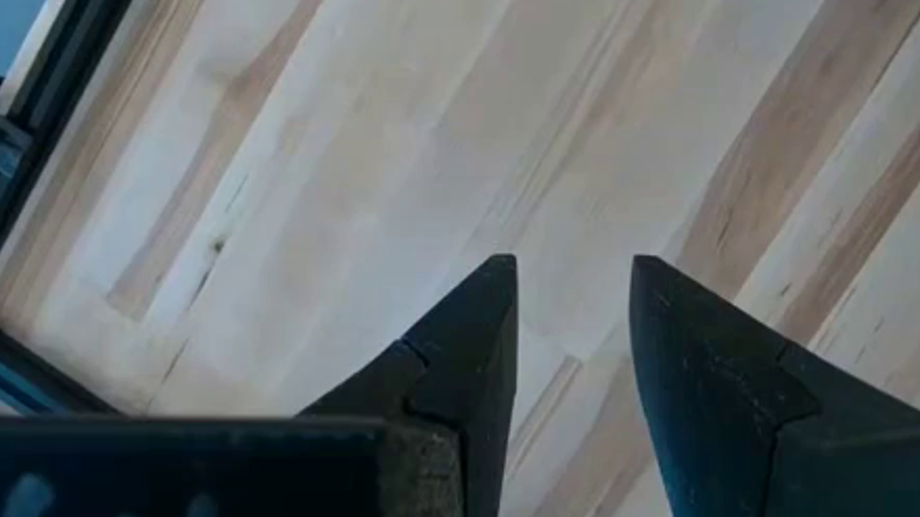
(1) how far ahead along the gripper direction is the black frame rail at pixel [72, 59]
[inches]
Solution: About 10.5 in, forward only.
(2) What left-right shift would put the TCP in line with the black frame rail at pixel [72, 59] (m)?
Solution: 0.256 m left, roughly.
